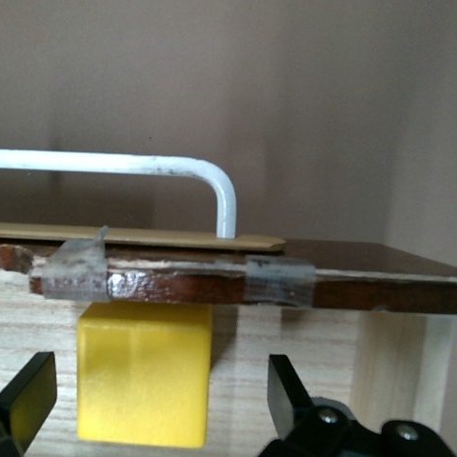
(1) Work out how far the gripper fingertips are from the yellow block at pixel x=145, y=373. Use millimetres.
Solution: 28
